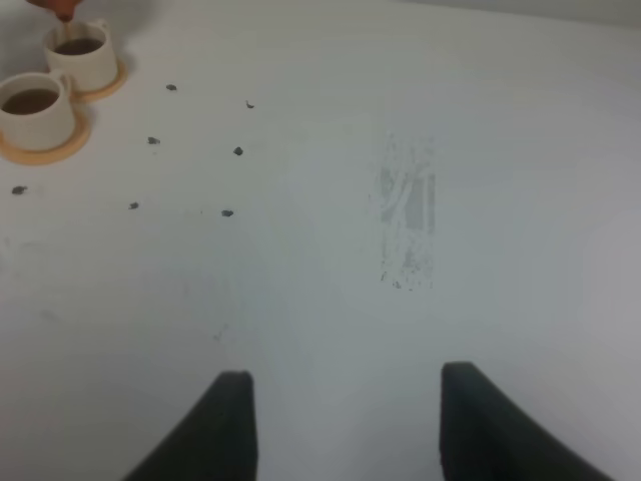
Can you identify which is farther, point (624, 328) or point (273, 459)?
point (624, 328)

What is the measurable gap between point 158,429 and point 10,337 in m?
0.12

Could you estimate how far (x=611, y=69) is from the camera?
597 millimetres

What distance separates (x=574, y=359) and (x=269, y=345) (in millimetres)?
194

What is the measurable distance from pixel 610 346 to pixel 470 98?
257 mm

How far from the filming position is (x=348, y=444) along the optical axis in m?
0.35

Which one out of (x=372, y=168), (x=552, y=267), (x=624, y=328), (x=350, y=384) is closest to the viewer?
(x=350, y=384)

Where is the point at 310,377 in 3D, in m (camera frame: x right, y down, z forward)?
(-0.007, 0.084, 0.375)

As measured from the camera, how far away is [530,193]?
483 millimetres

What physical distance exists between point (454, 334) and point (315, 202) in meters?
0.14

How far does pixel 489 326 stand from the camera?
0.40 m

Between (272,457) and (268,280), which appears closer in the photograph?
(272,457)

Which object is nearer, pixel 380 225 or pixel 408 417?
pixel 408 417

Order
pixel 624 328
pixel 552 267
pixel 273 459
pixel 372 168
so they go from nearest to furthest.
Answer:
pixel 273 459, pixel 624 328, pixel 552 267, pixel 372 168

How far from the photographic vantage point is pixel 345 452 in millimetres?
348

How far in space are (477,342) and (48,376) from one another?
0.871ft

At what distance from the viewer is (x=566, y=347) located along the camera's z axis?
397 mm

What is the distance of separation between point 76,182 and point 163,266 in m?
0.11

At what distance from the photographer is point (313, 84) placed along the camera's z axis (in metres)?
0.56

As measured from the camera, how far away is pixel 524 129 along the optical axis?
1.746ft

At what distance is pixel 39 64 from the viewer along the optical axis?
1.822 ft

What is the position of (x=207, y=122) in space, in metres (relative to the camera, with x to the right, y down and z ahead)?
(-0.097, -0.100, 0.517)

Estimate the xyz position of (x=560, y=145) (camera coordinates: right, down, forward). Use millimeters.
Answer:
(201, -81, 521)
